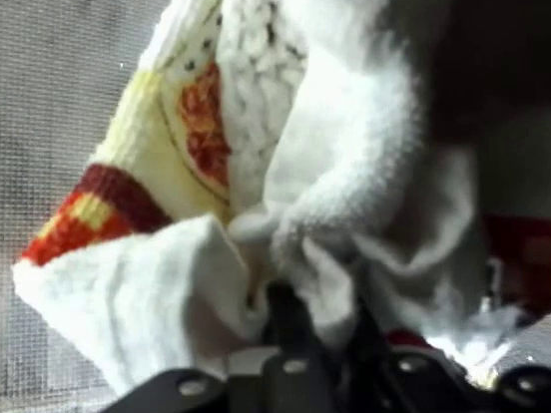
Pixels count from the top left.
### Could you estimate how far the point at (335, 402) is from the camera? I need it in millimetres.
approx. 114mm

### Range to the point at (168, 390)? I need it in millimetres.
approx. 115mm

### Give me the depth of the point at (234, 317). I need it in millimetres.
approx. 154mm

### How far from the camera would you say the point at (154, 385) is? I need it in millimetres.
approx. 117mm

### closest to cam between the point at (469, 403) and the point at (260, 262)?
the point at (469, 403)

### At what distance from the camera does the point at (374, 301) appear? I need it in millimetres.
approx. 164mm

### I want to know how far the point at (374, 301) is from the point at (335, 402). I need it in millimetres.
approx. 53mm

